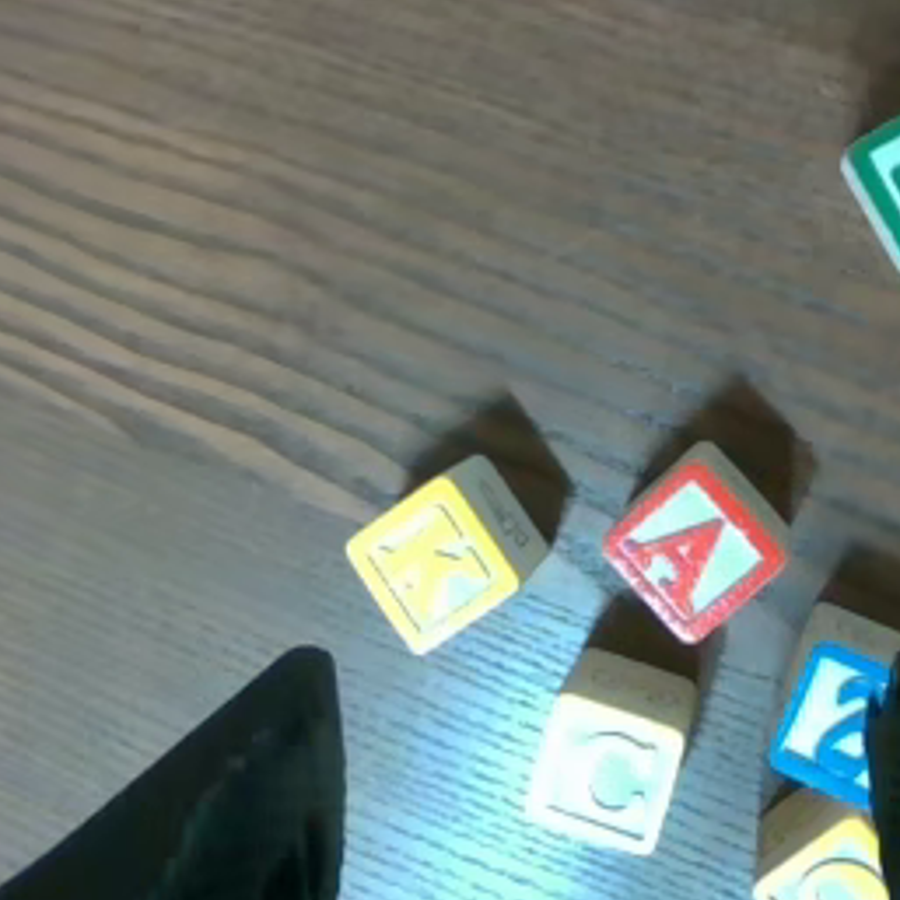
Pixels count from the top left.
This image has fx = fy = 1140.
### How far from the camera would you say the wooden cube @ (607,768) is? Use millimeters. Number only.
244

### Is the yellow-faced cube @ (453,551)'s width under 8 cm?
yes

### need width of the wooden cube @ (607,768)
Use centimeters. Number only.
2.9

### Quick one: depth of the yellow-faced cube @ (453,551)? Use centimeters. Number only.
24.9

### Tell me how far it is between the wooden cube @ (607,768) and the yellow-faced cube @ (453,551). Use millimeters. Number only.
57

